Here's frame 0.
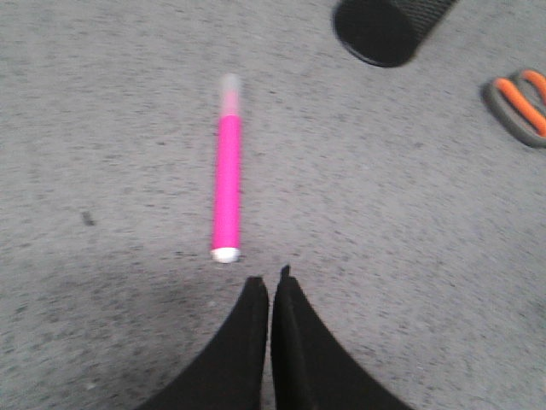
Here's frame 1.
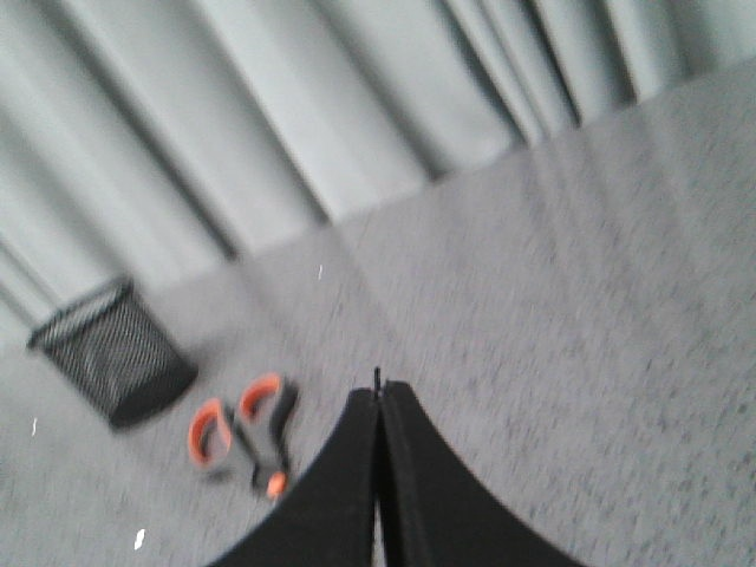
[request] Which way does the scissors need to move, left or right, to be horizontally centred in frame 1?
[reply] right
